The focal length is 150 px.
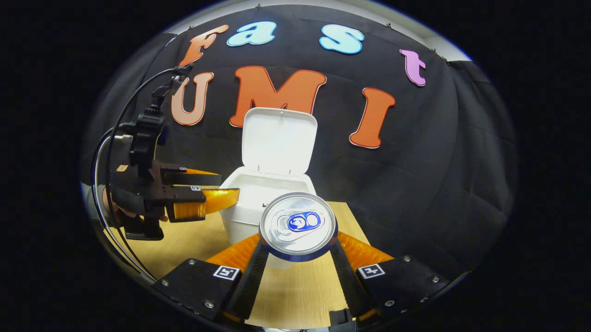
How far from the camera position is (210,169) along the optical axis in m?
0.564

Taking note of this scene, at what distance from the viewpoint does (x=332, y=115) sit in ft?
1.547

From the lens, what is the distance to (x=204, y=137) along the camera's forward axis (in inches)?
18.97

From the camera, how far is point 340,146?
1.741 ft

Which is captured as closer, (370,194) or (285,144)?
(285,144)

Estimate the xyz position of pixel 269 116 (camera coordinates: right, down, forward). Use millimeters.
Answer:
(-65, -147, 332)

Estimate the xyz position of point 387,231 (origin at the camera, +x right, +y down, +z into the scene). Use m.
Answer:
(0.456, 0.350, 0.577)

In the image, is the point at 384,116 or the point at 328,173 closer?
the point at 384,116

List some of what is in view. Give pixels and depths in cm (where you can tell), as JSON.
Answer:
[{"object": "can", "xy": [298, 227], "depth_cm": 10.8}, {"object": "bin", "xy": [258, 196]}]

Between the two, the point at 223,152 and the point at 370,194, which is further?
the point at 370,194

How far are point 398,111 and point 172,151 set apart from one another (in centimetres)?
98.5

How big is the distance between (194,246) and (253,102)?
553mm

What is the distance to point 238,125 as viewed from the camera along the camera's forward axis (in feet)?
1.546

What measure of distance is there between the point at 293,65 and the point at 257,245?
0.536 m

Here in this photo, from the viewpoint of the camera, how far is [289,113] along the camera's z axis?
1.097 ft

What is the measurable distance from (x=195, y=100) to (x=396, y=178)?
923mm

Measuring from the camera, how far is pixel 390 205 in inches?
23.24

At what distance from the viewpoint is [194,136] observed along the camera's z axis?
477 mm
